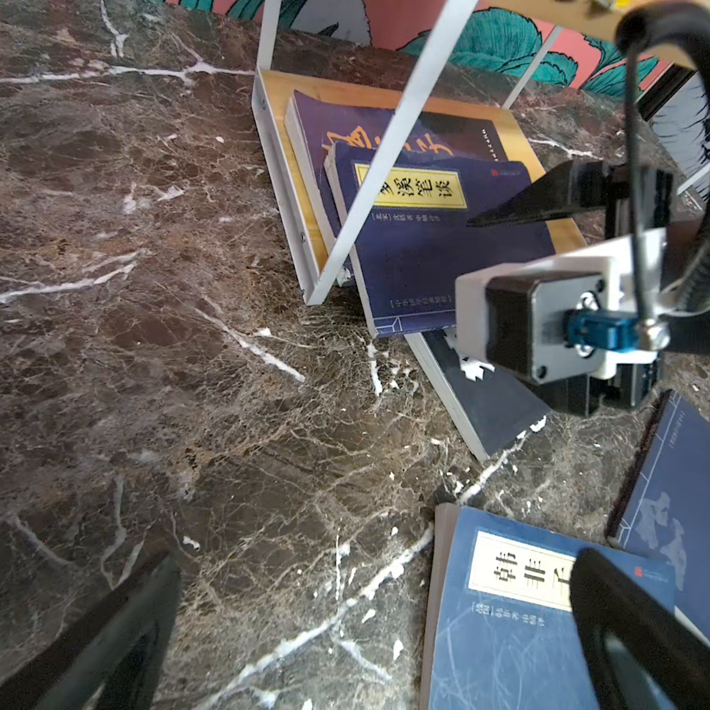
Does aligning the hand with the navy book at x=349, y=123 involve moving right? no
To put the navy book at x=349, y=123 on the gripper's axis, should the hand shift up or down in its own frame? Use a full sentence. To aim directly at the navy book at x=349, y=123, the end effector must shift, in its own frame, up.
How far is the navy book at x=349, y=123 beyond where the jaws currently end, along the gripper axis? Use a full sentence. The axial distance from the jaws to the navy book at x=349, y=123 is 29.6 cm.
